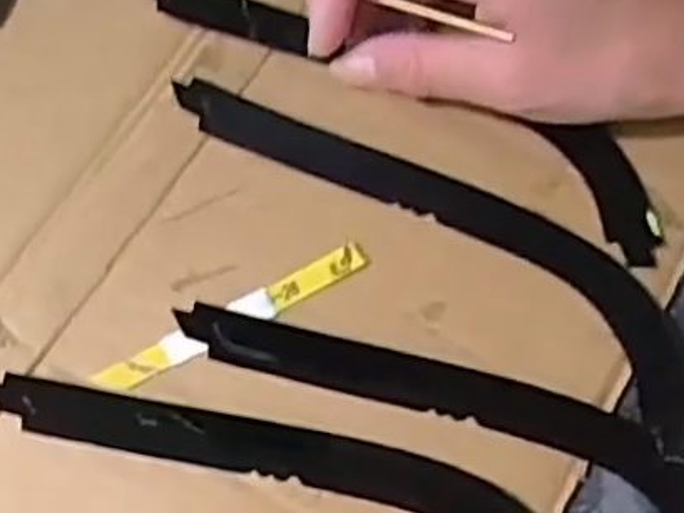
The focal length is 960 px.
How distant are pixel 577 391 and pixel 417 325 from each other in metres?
0.056

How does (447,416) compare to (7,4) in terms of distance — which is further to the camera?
(7,4)

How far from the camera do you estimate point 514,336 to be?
1.081ft

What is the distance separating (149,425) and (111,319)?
3.8cm

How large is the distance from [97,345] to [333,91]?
125mm

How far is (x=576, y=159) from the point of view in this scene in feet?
1.170

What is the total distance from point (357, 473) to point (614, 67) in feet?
0.501

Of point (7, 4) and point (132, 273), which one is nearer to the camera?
point (132, 273)

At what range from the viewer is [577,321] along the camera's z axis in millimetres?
333

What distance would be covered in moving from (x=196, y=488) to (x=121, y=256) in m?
0.082

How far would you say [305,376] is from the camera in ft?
1.021

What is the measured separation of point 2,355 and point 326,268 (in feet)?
0.362

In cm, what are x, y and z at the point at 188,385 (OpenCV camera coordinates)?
(-4.9, 4.1, 30.3)

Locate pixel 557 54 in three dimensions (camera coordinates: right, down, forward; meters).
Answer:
(0.067, -0.063, 0.318)

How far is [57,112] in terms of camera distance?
13.37 inches

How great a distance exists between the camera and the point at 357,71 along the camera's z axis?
34.8 centimetres

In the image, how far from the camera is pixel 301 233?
1.077 ft

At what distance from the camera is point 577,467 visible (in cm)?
31.5

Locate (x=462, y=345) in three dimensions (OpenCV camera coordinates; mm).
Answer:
(39, 30, 325)

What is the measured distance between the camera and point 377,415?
0.309 meters
